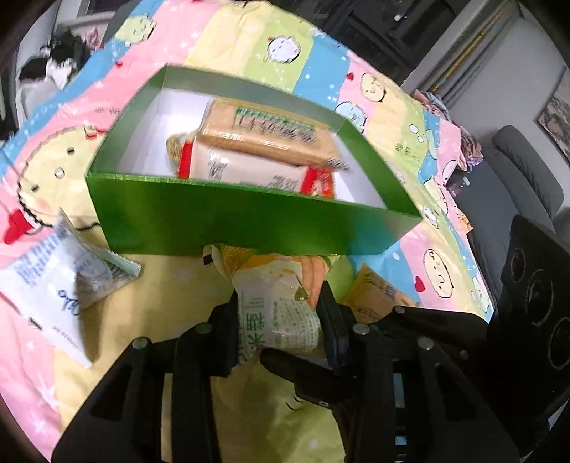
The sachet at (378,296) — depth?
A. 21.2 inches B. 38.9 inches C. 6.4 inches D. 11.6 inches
C
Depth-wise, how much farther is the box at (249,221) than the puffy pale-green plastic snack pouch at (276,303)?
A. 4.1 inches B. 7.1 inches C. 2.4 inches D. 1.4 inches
D
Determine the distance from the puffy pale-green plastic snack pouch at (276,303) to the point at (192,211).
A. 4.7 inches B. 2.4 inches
B
